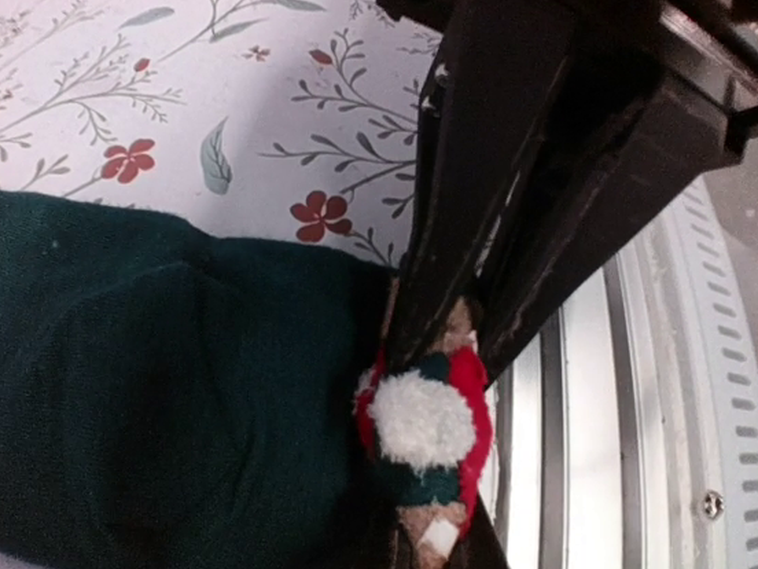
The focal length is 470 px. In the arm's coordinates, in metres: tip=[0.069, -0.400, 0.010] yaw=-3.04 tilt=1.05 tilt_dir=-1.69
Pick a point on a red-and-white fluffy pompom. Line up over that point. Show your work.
Red-and-white fluffy pompom: pixel (422, 419)
Going straight down, the gripper lands at: (417, 507)
Error right in the image: about -0.012 m
Error up in the image: about 0.013 m
Image right, in the arm's axes = (cos(yaw), sin(yaw)) = (cos(-3.04), sin(-3.04)) = (-0.995, -0.101)
Image up, in the arm's axes = (-sin(yaw), cos(yaw)) = (0.101, -0.995)
Move = error right * image right + error up * image up = -0.012 * (-0.995, -0.101) + 0.013 * (0.101, -0.995) = (0.013, -0.012) m
Target = tip + move = (0.069, -0.400) + (0.013, -0.012) = (0.082, -0.412) m
Length of the move = sqrt(0.013^2 + (-0.012)^2) = 0.018 m
Lined up before moving (within 0.02 m)? 0.018 < 0.02, so yes
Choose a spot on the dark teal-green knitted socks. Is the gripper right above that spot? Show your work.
Dark teal-green knitted socks: pixel (158, 400)
Going straight down, the gripper lands at: (417, 507)
Error right in the image: about -0.058 m
Error up in the image: about 0.013 m
Image right, in the arm's axes = (cos(yaw), sin(yaw)) = (cos(-3.04), sin(-3.04)) = (-0.995, -0.101)
Image up, in the arm's axes = (-sin(yaw), cos(yaw)) = (0.101, -0.995)
Move = error right * image right + error up * image up = -0.058 * (-0.995, -0.101) + 0.013 * (0.101, -0.995) = (0.059, -0.007) m
Target = tip + move = (0.069, -0.400) + (0.059, -0.007) = (0.128, -0.407) m
Length of the move = sqrt(0.059^2 + (-0.007)^2) = 0.059 m
Lined up (within 0.02 m)? 0.059 >= 0.02, so no
